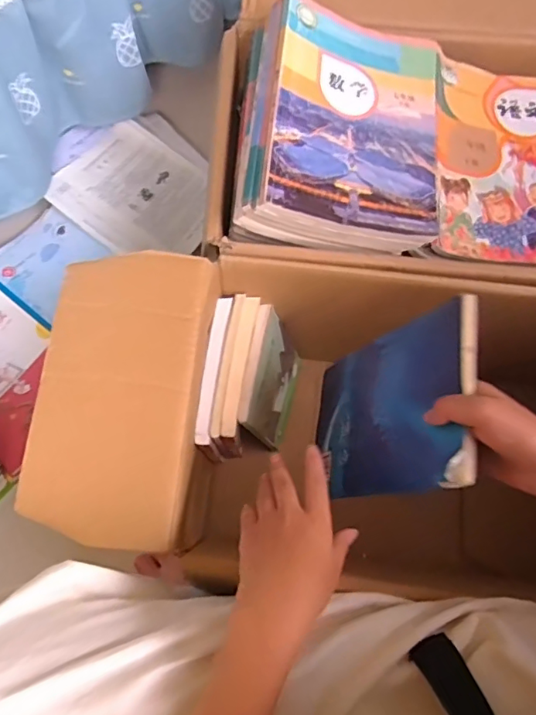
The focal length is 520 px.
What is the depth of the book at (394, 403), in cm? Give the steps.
Opposite edges: (457, 295), (457, 488)
Real size ~ 18.0 cm
Size in the image = 488 - 295 = 193 px
Distance = focal length * real size / size in the image = 520 * 18.0 / 193 = 48.5 cm
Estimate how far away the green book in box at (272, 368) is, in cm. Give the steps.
Opposite edges: (277, 314), (250, 436)
Real size ~ 16.3 cm
Size in the image = sqrt((277 - 250)**2 + (436 - 314)**2) = 125 px
Distance = focal length * real size / size in the image = 520 * 16.3 / 125 = 67.8 cm
